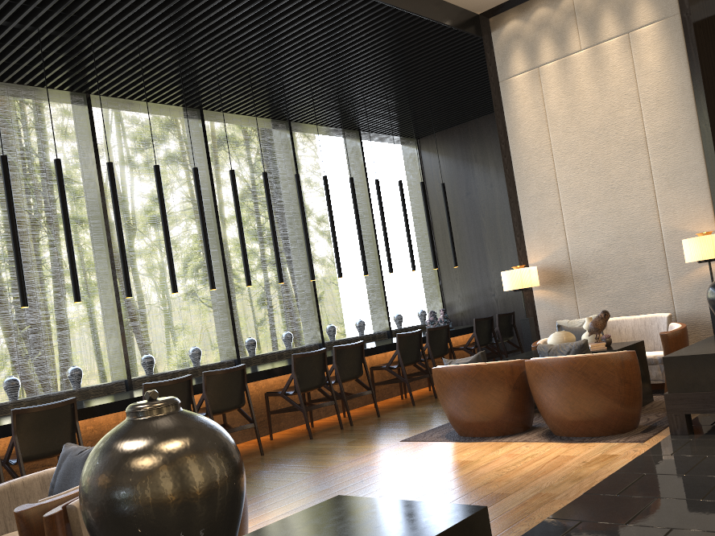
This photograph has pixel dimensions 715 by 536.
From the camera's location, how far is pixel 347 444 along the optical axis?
20.2 ft

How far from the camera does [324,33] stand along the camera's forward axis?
7.21m

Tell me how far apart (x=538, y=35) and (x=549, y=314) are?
2.93 metres

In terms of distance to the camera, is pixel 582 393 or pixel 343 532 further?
pixel 582 393

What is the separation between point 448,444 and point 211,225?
465 cm

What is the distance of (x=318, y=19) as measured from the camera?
6956 millimetres

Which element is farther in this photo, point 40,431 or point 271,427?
point 271,427

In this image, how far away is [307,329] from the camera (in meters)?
10.1

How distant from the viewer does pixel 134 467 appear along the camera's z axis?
124 centimetres

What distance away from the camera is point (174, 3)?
610cm

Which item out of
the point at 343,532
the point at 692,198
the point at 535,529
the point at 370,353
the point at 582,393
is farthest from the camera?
the point at 370,353

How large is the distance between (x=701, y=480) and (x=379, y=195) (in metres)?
6.39

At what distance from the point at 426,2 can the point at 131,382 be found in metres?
5.02

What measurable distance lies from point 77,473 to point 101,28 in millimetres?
4560

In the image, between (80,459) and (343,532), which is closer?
(343,532)

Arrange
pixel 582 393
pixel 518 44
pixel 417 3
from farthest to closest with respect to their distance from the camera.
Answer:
pixel 518 44 > pixel 417 3 > pixel 582 393

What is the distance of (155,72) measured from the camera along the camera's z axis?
7551mm

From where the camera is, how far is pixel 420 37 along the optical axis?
780 centimetres

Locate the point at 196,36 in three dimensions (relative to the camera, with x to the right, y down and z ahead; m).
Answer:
(-1.54, -2.21, 6.90)

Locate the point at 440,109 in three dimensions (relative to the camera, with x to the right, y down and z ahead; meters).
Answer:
(1.24, -2.37, 10.79)

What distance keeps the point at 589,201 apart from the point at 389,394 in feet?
11.2

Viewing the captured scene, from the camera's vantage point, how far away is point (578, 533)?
3075 millimetres

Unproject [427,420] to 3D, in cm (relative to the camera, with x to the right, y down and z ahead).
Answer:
(67, 146, 677)
